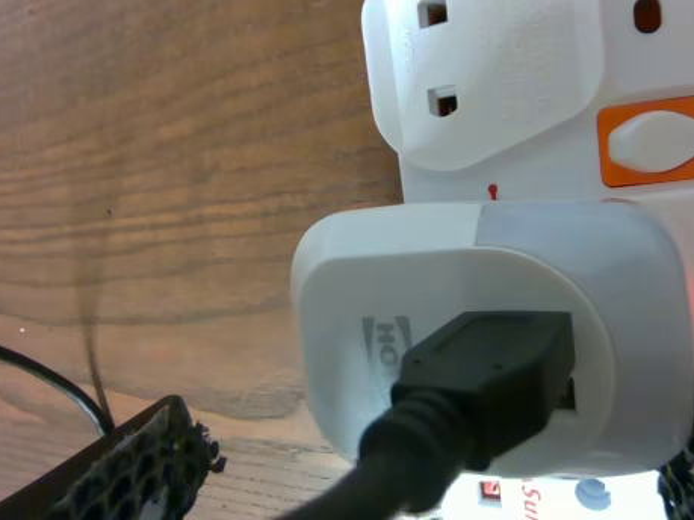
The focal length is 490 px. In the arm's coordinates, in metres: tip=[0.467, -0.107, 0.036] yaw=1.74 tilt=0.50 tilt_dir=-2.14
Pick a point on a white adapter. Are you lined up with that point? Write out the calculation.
White adapter: at (402, 265)
Spot straight below the gripper: (399, 425)
Offset right in the image ~ 0.006 m
Offset up in the image ~ 0.034 m
Image right, in the arm's axes = (cos(yaw), sin(yaw)) = (cos(1.74), sin(1.74)) = (-0.168, 0.986)
Image up, in the arm's axes = (-sin(yaw), cos(yaw)) = (-0.986, -0.168)
Move = offset right * image right + offset up * image up = 0.006 * (-0.168, 0.986) + 0.034 * (-0.986, -0.168) = (-0.035, 0.000) m
Goal = tip + move = (0.467, -0.107) + (-0.035, 0.000) = (0.432, -0.107) m
Length of the move = sqrt((-0.035)**2 + 0.000**2) = 0.035 m
Lined up (within 0.02 m)? 0.035 >= 0.02, so no
